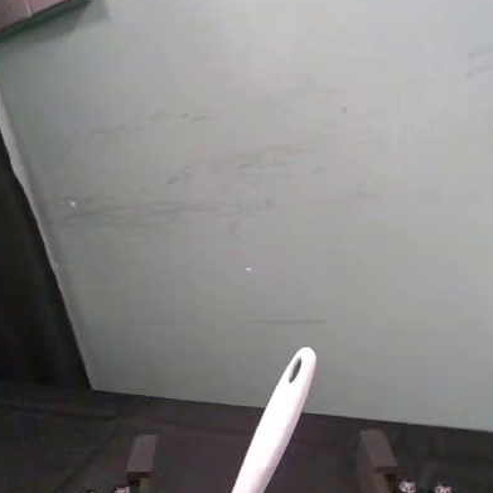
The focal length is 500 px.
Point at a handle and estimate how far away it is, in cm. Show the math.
Location: (274, 429)
Edges: (248, 449), (279, 462)
Size in the image = √((279 - 248)² + (462 - 449)²) = 34 px
Physical size ≈ 1.3 cm
Distance from the camera = focal length × physical size / size in the image = 500 × 1.3 / 34 = 19.1 cm
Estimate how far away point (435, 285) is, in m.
0.671
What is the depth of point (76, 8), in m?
0.759
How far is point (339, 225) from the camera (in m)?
0.700
